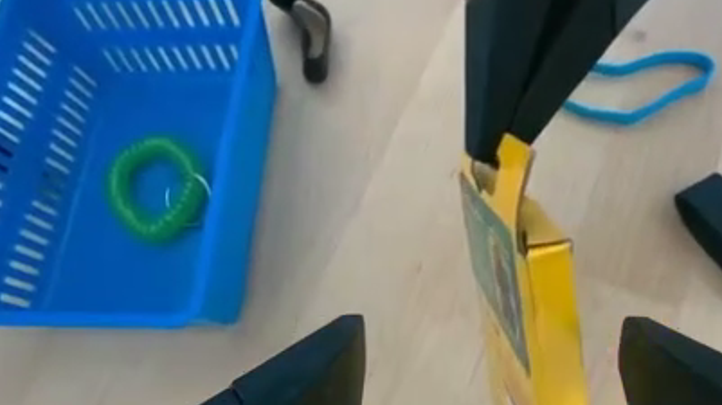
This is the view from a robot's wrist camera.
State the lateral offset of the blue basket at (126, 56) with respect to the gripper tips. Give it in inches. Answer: 6.3 inches left
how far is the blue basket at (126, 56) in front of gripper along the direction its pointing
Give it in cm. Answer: roughly 19.5 centimetres
